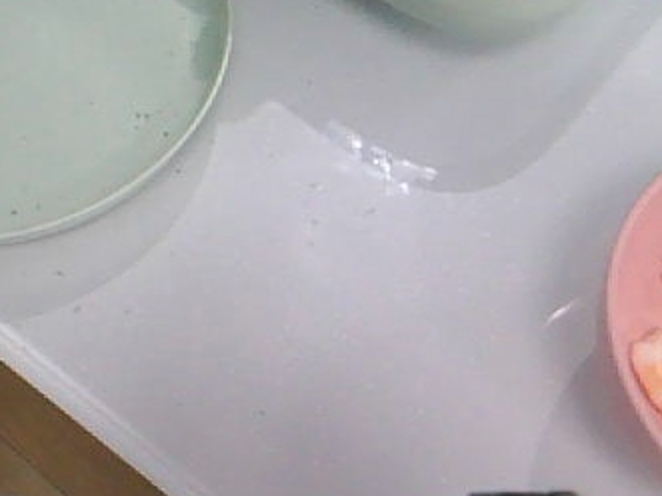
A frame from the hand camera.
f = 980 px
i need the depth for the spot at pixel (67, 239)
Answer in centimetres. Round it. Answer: The camera is 35 centimetres from the spot at pixel (67, 239).
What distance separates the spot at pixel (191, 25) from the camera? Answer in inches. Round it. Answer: The camera is 15 inches from the spot at pixel (191, 25).
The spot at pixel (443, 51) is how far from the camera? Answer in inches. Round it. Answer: Its depth is about 16 inches.
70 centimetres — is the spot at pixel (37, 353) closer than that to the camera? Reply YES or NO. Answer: YES
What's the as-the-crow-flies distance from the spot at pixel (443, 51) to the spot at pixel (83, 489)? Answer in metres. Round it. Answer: ~0.83 metres
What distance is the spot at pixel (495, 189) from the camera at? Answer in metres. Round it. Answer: 0.38 metres, roughly.
